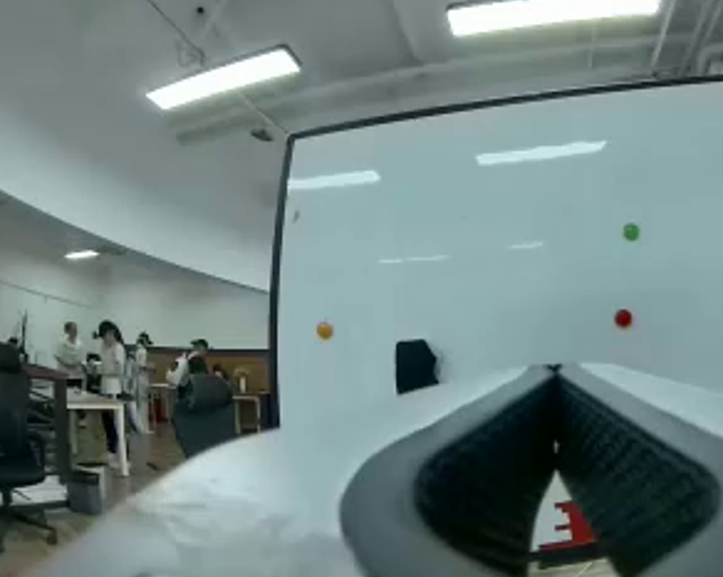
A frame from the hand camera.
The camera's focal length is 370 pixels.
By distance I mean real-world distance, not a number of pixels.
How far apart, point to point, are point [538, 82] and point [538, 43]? 0.49m
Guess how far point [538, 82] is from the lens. 2.79m
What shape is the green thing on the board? round
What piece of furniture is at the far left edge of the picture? a black office chair
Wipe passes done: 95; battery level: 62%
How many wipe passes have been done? 95 passes
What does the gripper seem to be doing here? It seems to be working at a whiteboard with items stuck on it.
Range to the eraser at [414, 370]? 0.66m
